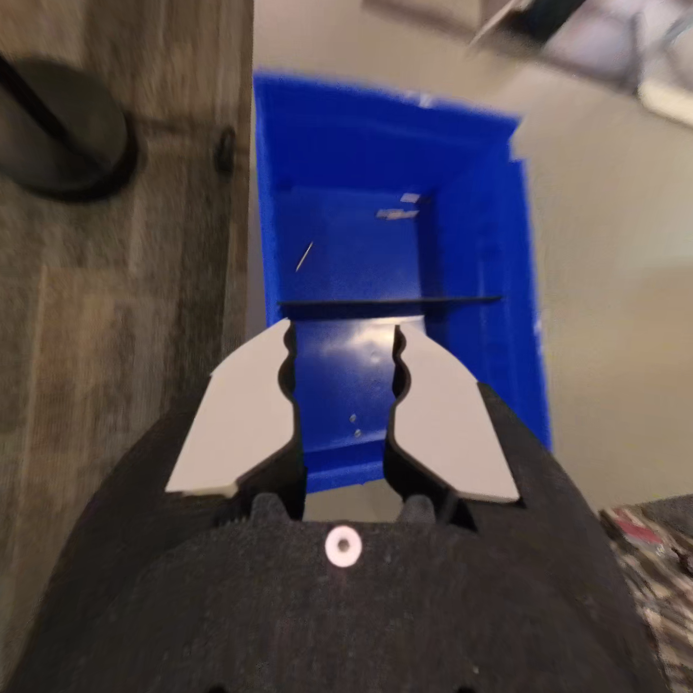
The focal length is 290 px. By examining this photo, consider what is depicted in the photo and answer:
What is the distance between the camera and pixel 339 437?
0.959 ft

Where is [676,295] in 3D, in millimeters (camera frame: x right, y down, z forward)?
(493, -76, 434)

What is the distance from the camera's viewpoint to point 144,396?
90.4 cm

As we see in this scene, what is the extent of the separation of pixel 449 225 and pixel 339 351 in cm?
18.3

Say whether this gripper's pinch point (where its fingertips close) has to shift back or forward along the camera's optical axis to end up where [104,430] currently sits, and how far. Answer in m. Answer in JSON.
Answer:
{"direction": "forward", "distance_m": 0.730}

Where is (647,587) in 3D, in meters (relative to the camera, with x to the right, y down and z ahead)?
(0.391, 0.313, 0.378)

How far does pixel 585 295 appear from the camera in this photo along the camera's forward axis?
38.9 cm

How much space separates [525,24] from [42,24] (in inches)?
53.40

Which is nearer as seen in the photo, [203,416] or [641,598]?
[203,416]

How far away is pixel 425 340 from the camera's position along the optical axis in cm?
11.3

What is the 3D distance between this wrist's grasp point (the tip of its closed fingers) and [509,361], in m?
0.188

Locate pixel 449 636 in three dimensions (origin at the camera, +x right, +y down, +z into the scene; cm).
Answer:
(1.4, 4.0, 4.1)

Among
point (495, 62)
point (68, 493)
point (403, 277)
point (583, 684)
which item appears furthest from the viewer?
point (68, 493)

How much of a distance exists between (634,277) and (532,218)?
0.188 meters

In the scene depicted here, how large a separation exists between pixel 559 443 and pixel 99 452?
113.9 centimetres

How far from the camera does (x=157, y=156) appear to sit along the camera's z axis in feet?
3.092

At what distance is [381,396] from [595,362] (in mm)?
307

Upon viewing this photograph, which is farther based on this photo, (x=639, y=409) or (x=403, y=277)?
(x=639, y=409)

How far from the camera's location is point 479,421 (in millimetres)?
79

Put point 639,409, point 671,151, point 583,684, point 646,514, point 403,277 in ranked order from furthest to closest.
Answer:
point 646,514 > point 671,151 > point 639,409 > point 403,277 > point 583,684

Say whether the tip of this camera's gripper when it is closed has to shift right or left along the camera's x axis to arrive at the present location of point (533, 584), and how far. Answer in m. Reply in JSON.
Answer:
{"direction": "right", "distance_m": 0.030}

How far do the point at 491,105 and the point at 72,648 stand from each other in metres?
0.517

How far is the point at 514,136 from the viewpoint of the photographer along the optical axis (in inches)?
14.53

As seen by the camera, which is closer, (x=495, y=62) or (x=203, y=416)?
(x=203, y=416)

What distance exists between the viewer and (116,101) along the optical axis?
2.775 feet

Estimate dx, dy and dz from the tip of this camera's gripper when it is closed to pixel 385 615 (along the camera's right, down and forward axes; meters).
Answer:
(0.006, 0.049, -0.102)

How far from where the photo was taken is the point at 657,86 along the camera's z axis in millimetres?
437
